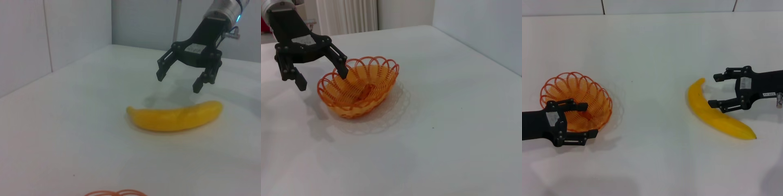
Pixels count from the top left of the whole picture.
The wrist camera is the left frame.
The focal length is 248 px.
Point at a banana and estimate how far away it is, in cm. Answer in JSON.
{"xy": [176, 117], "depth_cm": 40.7}
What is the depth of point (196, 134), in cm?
41.4
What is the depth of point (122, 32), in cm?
89.1
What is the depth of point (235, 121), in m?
0.454
